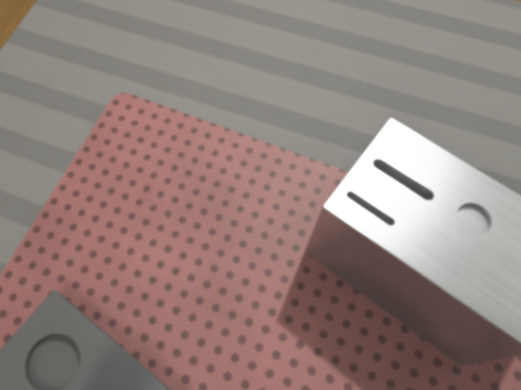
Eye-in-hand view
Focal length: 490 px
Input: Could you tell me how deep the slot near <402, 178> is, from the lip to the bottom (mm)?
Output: around 10 mm
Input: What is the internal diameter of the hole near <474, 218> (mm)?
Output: around 16 mm
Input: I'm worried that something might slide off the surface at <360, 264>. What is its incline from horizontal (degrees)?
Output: around 90 deg
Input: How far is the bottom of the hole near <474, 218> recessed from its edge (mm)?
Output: around 4 mm
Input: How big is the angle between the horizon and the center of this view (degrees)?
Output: around 67 deg
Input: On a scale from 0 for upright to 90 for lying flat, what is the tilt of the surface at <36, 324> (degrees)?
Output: around 90 deg
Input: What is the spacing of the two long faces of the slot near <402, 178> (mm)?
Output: around 7 mm
